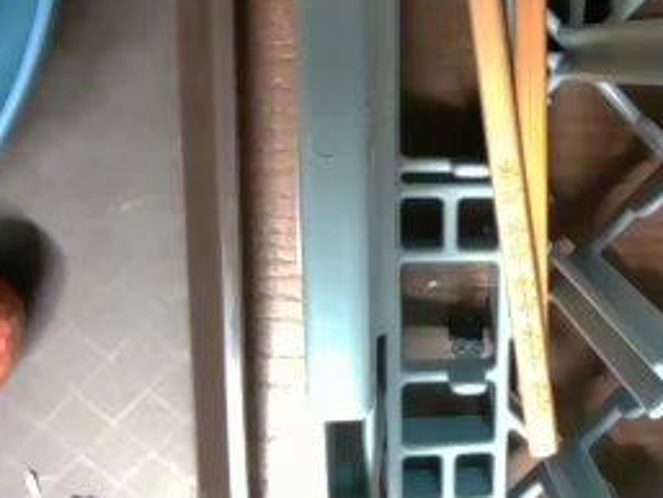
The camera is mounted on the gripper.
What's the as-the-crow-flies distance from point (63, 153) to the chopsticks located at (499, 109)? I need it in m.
My estimate is 0.104 meters.
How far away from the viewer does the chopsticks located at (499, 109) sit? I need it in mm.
Around 183 millimeters.
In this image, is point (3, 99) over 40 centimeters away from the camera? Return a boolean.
False
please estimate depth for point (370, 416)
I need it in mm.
Looks like 124 millimeters.
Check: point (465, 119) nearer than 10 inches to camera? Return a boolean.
True
